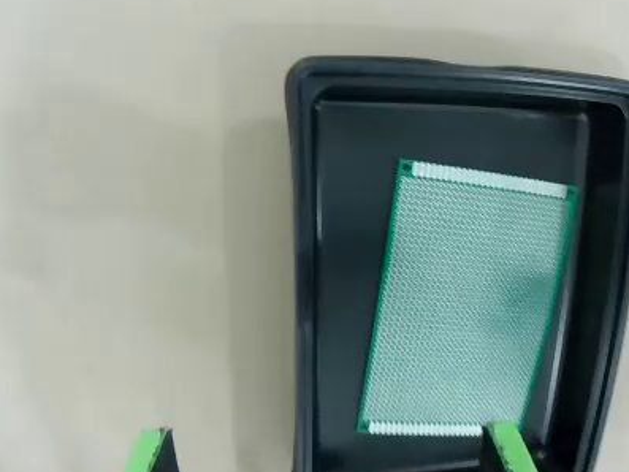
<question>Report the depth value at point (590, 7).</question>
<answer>~0.208 metres</answer>
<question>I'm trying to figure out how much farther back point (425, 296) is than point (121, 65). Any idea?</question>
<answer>~0.032 metres</answer>
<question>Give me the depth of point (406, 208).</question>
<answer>~0.220 metres</answer>
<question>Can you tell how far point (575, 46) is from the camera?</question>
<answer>~0.212 metres</answer>
